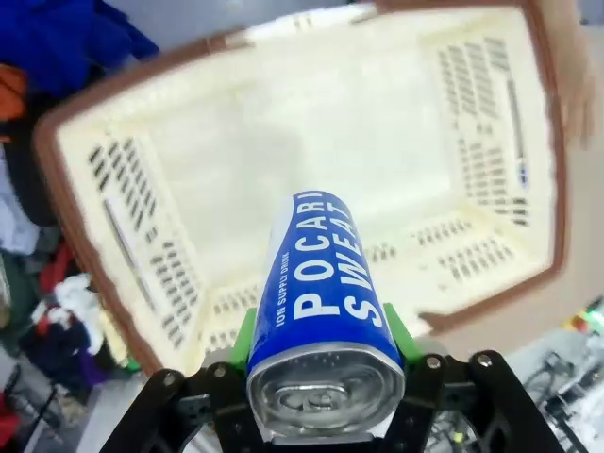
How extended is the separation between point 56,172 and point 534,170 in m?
0.38

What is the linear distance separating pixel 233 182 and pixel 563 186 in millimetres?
352

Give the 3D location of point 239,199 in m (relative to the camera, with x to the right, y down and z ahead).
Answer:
(-0.077, -0.039, 0.409)

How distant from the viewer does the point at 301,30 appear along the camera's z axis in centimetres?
19.1

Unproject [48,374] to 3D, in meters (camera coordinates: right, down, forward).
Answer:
(-1.058, 0.591, 1.052)

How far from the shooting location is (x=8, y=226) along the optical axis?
0.94 m

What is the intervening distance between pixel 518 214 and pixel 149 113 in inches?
16.28

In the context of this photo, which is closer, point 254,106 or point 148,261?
point 148,261

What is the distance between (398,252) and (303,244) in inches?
10.72

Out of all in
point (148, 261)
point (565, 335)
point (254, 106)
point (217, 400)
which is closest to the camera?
point (217, 400)

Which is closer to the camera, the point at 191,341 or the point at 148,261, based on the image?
the point at 148,261

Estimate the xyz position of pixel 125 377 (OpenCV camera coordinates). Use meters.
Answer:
(-0.844, 0.687, 1.370)

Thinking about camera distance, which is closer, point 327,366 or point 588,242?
point 327,366

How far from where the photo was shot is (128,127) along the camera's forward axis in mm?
318

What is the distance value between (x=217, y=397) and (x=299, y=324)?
34 millimetres

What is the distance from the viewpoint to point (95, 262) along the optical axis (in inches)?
8.26

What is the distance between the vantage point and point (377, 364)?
0.09 metres

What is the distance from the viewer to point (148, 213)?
0.32m

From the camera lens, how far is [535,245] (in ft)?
0.93

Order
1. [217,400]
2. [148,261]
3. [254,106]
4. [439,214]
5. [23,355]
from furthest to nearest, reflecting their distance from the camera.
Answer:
[23,355]
[439,214]
[254,106]
[148,261]
[217,400]

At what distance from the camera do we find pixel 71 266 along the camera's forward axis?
1.10 metres

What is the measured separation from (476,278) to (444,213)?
163 millimetres

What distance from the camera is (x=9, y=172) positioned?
0.76 m
